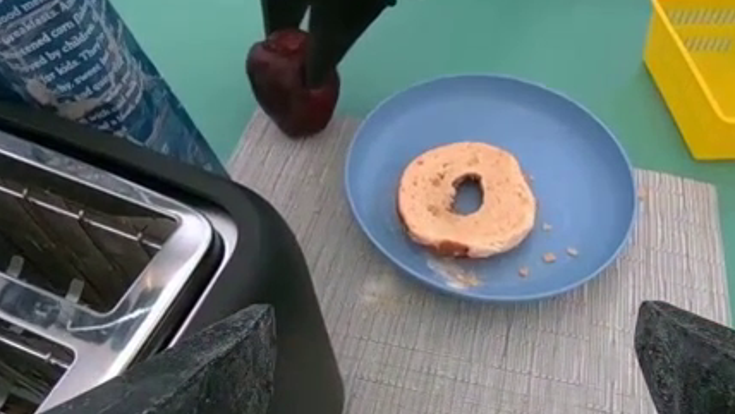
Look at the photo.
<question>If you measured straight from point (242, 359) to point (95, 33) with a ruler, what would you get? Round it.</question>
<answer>Just about 17 cm.</answer>
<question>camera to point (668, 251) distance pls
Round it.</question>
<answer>Somewhere near 37 cm.</answer>
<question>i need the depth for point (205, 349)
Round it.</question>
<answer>The camera is 8 cm from point (205, 349).</answer>
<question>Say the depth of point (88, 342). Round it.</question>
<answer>15 cm from the camera.</answer>
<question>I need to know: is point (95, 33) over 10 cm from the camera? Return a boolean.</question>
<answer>true</answer>
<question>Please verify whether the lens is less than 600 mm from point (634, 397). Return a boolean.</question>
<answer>true</answer>
